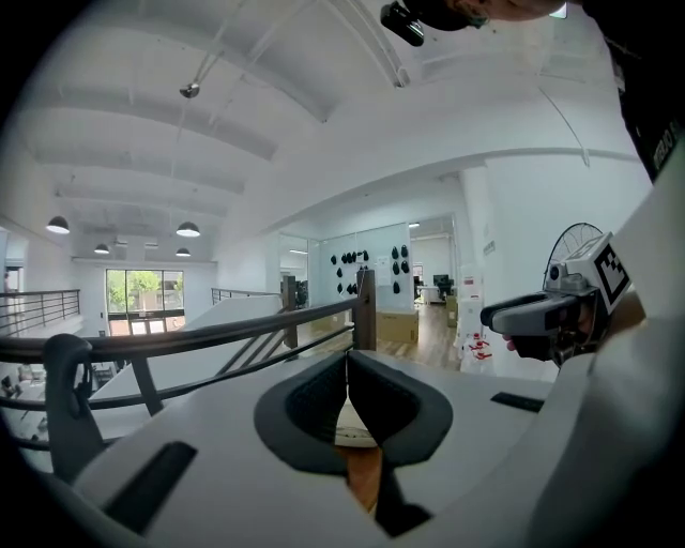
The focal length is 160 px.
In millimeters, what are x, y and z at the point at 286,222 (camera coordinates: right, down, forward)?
(-941, -837, 2488)

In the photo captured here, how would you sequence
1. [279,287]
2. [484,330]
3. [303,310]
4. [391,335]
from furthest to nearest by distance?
1. [279,287]
2. [391,335]
3. [484,330]
4. [303,310]

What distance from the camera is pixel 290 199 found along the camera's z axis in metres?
2.24

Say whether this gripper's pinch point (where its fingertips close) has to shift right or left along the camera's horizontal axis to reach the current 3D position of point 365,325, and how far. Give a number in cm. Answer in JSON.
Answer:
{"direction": "right", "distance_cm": 20.2}

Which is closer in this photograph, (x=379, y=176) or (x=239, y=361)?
(x=379, y=176)

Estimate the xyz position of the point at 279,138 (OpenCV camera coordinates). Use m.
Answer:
(-1.149, -2.417, 2.288)

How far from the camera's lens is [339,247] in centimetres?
412.7

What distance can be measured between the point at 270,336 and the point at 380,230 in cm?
298.3

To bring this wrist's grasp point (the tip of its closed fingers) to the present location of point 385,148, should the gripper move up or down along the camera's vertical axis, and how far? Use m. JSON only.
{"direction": "up", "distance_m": 1.325}

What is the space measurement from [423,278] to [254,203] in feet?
19.86

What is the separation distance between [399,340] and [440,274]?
160.91 inches

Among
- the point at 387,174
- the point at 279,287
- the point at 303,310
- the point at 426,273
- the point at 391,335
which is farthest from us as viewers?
the point at 426,273

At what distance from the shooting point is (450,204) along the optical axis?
2648mm

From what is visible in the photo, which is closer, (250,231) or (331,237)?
(250,231)

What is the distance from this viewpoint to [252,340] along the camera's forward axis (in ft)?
6.22

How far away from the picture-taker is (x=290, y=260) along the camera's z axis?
14.604 ft

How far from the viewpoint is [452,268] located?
17.623ft

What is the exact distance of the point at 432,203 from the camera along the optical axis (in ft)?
9.32

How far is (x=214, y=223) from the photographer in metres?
4.36

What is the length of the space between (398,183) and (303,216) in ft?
4.68

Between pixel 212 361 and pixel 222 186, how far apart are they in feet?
12.23

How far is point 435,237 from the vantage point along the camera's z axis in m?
5.69

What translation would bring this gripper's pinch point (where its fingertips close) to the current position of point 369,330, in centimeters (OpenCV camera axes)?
(24.7, 51.4, 143.5)

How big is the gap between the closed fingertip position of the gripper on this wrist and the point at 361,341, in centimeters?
153.9

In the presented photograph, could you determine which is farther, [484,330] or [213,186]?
[213,186]

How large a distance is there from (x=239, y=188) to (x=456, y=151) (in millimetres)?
4439

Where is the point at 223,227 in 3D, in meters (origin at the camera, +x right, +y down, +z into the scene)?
(-3.785, -1.439, 4.281)
